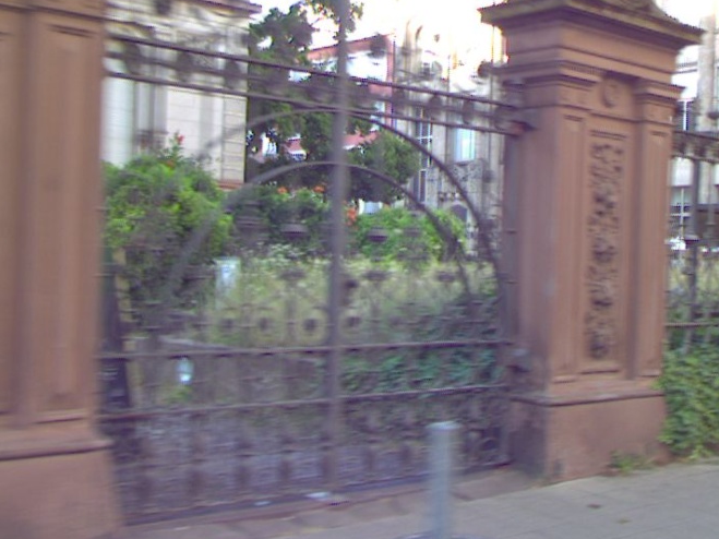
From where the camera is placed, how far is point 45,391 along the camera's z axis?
4.46m

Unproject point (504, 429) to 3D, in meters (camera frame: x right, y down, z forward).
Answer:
(0.90, 0.95, 6.70)

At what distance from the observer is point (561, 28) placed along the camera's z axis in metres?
6.50

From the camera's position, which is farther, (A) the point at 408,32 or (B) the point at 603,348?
(B) the point at 603,348

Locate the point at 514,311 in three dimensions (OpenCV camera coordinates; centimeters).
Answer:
(94, 25, 658)

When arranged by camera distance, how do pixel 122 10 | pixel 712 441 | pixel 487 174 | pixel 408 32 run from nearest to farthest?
pixel 122 10 → pixel 408 32 → pixel 487 174 → pixel 712 441

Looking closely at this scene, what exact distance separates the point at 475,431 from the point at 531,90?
211 centimetres

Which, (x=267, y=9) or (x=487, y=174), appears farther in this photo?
(x=487, y=174)

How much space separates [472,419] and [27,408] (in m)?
2.87

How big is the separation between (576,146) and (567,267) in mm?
709

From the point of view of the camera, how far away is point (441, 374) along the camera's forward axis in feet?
23.3

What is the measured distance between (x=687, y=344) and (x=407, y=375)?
2.06 metres

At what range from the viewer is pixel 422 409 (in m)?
7.08

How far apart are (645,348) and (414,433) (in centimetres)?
162

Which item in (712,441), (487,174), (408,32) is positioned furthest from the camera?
(712,441)

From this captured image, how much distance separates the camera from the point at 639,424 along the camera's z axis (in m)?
7.00

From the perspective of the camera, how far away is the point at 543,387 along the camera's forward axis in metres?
6.56

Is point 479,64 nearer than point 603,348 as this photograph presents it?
Yes

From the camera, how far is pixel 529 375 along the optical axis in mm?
6666

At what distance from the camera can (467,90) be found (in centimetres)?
628

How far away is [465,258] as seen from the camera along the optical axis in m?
6.30

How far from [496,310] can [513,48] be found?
5.22ft

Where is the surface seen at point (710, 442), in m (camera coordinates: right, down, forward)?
(2.41, 1.14, 7.44)
